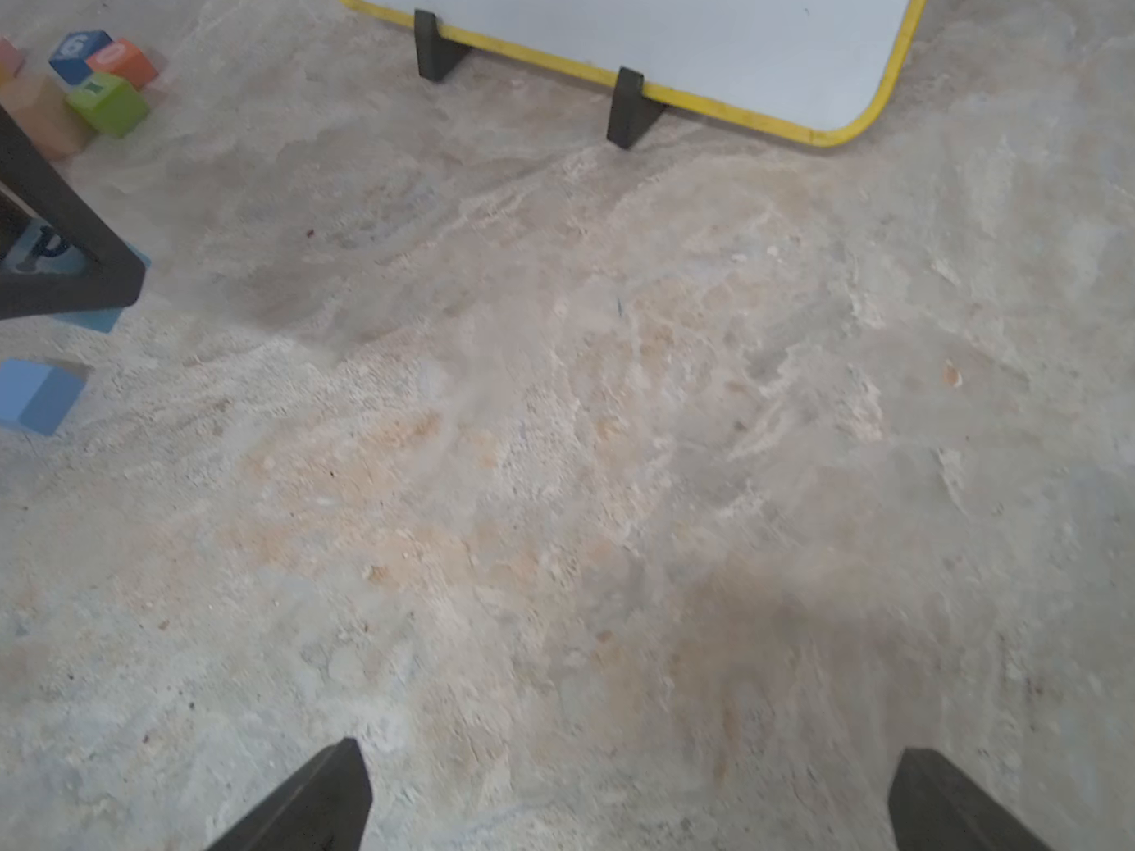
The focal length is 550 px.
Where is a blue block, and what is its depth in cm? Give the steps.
Pixel: (29, 395)
Opposite edges: (15, 429), (39, 363)
Size in pixels = sqrt((39 - 15)^2 + (429 - 363)^2) = 70 px
Actual size ≈ 3.2 cm
Depth = focal length * actual size / size in pixels = 550 * 3.2 / 70 = 25.1 cm
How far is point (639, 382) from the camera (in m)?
0.24
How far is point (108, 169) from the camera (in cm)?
35.1
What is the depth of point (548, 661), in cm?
20.0
